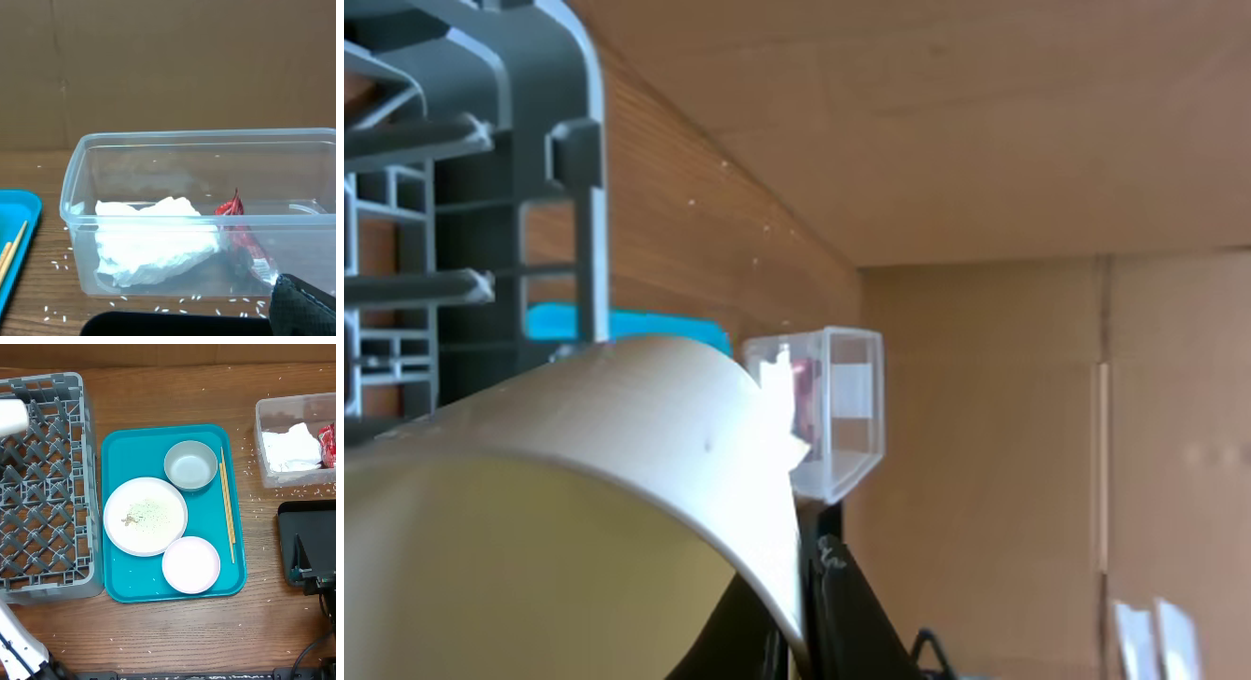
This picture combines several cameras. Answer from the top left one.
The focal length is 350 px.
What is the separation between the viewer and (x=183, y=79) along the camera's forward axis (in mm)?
576

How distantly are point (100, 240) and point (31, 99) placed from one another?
389 millimetres

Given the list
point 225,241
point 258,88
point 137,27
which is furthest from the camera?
point 258,88

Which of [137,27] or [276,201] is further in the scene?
[137,27]

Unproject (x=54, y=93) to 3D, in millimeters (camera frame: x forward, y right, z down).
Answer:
(575, -197, -129)

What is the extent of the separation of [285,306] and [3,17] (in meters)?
0.580

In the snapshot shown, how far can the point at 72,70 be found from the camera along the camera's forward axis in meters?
0.559

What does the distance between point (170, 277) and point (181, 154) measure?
0.171 meters

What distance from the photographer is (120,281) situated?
0.316 meters

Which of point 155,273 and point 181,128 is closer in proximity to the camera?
point 155,273

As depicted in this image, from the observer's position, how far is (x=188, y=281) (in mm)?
323

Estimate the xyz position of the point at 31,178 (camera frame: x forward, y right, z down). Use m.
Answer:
(0.527, -0.218, 0.017)

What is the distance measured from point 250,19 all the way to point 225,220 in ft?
1.229

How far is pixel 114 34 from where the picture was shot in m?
0.538

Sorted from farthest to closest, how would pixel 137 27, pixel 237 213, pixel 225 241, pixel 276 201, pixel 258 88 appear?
1. pixel 258 88
2. pixel 137 27
3. pixel 276 201
4. pixel 237 213
5. pixel 225 241

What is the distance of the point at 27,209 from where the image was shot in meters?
0.438

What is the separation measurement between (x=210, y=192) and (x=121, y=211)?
0.125 meters

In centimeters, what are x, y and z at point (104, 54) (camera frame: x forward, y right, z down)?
(55.1, -10.3, -18.4)

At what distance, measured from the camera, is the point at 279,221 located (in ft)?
0.942

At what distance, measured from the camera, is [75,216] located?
27.5cm

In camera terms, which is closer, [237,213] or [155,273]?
[155,273]

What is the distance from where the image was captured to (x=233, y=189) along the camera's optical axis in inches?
18.81

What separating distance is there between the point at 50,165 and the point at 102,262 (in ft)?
1.031
